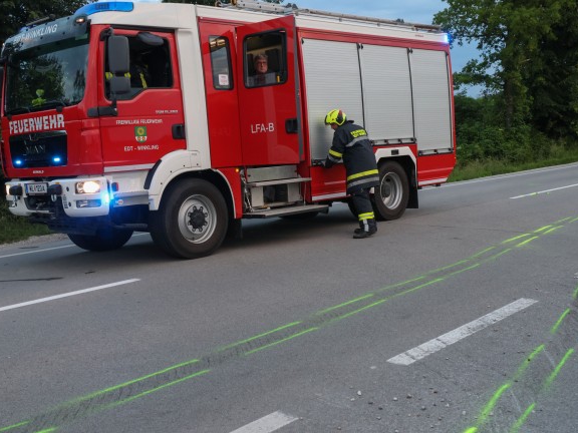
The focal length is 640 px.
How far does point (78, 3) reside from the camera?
16.6 meters

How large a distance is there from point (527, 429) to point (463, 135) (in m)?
26.7

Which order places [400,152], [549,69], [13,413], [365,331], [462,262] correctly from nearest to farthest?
1. [13,413]
2. [365,331]
3. [462,262]
4. [400,152]
5. [549,69]

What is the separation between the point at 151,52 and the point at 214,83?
0.94 metres

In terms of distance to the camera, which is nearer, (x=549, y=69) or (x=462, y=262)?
(x=462, y=262)

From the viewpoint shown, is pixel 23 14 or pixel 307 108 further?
pixel 23 14

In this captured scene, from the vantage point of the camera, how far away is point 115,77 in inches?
272

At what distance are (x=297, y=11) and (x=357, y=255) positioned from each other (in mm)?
3732

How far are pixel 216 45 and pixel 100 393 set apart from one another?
5.44 meters

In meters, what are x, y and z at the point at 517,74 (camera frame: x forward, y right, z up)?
(28.16, 10.07, 6.27)

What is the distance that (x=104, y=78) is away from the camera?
706cm

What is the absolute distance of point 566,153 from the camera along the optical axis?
94.6ft

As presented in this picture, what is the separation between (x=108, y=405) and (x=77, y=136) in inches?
163

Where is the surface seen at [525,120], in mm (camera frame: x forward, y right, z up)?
(31274, 11579, 4697)

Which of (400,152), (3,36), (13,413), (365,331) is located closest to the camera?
(13,413)

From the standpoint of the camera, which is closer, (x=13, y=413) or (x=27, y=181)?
(x=13, y=413)

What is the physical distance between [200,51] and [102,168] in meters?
2.01

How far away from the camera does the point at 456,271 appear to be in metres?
6.68

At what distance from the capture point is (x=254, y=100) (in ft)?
27.8

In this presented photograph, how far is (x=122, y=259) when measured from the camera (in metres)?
8.21

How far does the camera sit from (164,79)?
760 centimetres

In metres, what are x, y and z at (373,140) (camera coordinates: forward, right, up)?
(10.08, 1.34, 1.20)

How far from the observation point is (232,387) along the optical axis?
3807 mm
